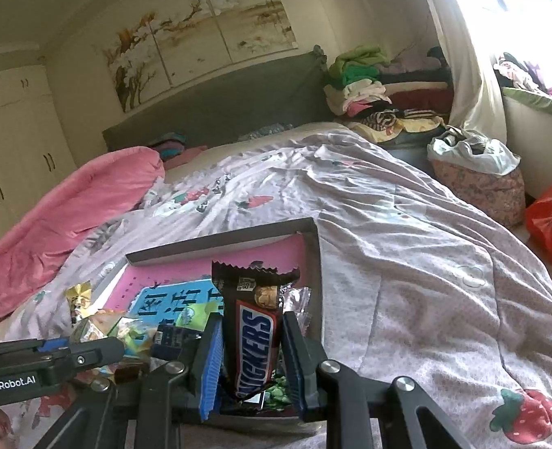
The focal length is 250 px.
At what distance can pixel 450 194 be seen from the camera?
0.360 metres

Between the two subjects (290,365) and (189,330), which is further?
(189,330)

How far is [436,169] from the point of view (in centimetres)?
111.1

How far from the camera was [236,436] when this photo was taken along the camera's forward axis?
0.118 meters

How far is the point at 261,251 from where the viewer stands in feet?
0.992

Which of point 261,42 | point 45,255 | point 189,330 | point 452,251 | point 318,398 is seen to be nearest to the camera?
point 318,398

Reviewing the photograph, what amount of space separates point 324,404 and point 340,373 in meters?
0.012

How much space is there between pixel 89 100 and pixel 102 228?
8.093 ft

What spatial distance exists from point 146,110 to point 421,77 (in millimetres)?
2280

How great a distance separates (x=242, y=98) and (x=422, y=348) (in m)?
2.108

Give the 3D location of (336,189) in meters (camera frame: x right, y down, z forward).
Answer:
(0.107, -0.064, 0.434)

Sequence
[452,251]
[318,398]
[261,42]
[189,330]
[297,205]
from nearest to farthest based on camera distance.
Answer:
1. [318,398]
2. [189,330]
3. [452,251]
4. [297,205]
5. [261,42]

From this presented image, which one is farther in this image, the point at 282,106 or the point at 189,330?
the point at 282,106

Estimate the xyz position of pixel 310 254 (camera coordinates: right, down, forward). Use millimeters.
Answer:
(36, 31, 259)

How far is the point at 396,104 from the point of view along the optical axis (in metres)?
1.313

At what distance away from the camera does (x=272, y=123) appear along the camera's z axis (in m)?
1.930

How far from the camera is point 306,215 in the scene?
39.0cm

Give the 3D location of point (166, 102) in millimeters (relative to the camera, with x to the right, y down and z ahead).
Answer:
(-956, -1149, 1942)

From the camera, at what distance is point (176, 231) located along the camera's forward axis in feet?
1.518

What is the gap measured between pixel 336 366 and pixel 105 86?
2.973 metres

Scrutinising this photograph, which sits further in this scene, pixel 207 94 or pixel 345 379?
pixel 207 94

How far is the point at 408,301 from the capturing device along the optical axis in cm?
17.9

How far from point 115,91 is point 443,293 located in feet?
9.453
